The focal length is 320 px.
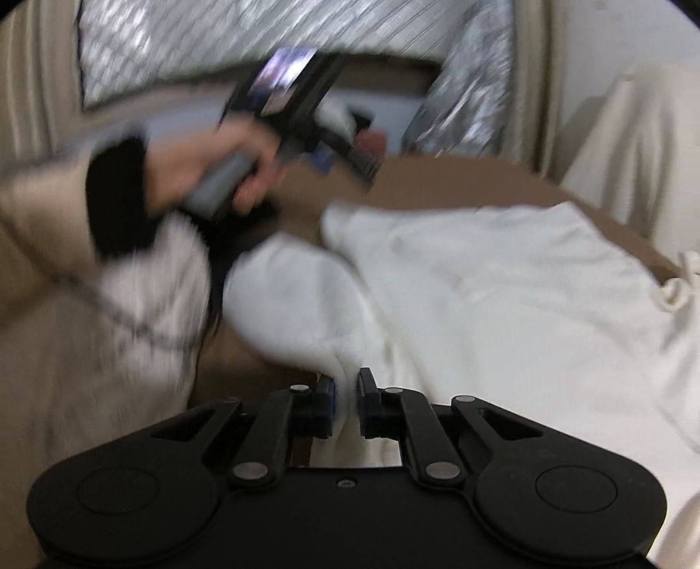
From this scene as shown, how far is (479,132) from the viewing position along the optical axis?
1174mm

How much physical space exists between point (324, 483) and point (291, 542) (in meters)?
0.017

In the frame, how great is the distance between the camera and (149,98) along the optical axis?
0.781m

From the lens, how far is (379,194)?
58.8cm

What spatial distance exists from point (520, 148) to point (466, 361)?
1395 millimetres

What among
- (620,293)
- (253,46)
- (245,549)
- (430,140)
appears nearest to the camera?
(245,549)

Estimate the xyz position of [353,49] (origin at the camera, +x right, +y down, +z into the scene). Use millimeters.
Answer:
(14, -785, 763)

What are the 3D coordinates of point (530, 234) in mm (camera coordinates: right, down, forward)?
(277, -113, 436)

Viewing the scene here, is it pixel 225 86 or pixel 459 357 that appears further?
pixel 225 86

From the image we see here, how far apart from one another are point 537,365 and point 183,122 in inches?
46.77

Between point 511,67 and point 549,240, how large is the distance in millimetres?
1154

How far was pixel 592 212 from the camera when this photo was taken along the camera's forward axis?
62.3cm

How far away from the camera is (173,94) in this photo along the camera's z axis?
80.8 cm

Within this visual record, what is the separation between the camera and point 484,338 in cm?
27.6

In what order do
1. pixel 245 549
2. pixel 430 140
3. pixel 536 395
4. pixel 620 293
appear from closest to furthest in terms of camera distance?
1. pixel 245 549
2. pixel 536 395
3. pixel 620 293
4. pixel 430 140

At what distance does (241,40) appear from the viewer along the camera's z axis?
724 mm

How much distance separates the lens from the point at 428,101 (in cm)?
109.9

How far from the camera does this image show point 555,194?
0.693 m

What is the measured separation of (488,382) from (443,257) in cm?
17.9

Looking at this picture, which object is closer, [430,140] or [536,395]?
[536,395]

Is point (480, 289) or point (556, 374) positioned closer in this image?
point (556, 374)

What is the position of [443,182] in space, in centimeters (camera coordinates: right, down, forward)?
(21.0, -27.8, 66.5)

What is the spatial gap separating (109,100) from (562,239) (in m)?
1.351
